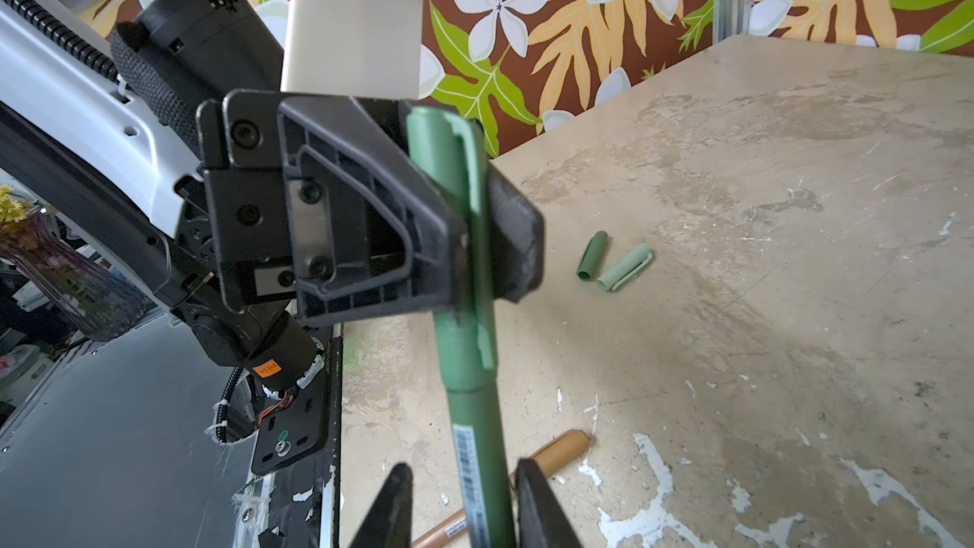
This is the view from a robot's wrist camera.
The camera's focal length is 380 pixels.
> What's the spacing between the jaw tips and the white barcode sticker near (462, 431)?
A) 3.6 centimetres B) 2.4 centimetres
B
